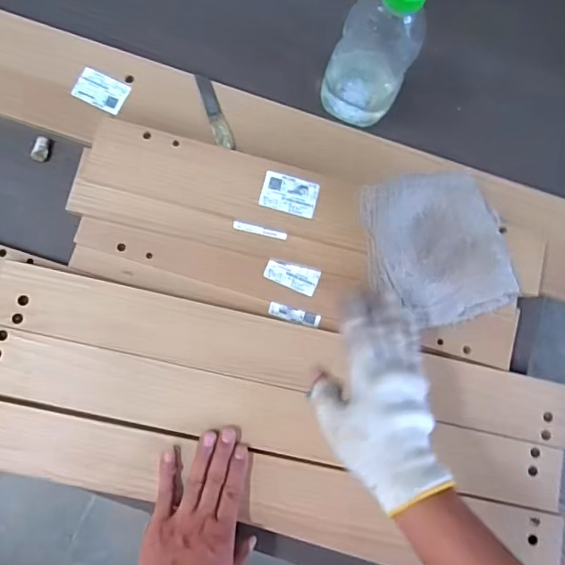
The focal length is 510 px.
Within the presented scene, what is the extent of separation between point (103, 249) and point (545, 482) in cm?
55.0

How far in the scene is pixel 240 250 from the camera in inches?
22.28

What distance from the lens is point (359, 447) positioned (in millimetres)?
408

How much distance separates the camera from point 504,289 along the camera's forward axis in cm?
53.0

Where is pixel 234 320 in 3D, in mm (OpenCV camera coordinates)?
(-54, 43, 571)

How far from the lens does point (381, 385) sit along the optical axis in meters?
0.420

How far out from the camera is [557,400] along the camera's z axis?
569 millimetres

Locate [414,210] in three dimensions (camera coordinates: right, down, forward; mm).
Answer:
(142, -78, 544)

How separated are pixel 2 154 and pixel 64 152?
0.073m

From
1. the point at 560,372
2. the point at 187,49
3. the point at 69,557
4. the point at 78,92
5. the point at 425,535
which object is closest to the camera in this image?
the point at 425,535

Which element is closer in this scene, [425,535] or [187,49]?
[425,535]

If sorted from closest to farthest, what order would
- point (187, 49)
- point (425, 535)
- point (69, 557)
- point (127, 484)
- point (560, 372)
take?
point (425, 535) → point (127, 484) → point (187, 49) → point (69, 557) → point (560, 372)

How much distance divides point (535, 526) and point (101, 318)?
51.8 cm

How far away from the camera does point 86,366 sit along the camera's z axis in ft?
1.788

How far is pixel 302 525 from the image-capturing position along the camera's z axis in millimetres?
565

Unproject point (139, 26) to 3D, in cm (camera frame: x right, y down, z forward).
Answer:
(-19.7, -35.2, 68.7)

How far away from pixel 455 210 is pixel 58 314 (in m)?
0.444

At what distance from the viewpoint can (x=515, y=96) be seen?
64.5 cm

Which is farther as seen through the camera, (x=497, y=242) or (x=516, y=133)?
(x=516, y=133)

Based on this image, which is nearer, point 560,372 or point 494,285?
point 494,285

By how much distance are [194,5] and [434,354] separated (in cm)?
55.8

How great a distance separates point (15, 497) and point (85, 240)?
0.853 metres

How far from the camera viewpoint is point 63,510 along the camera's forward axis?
1138mm
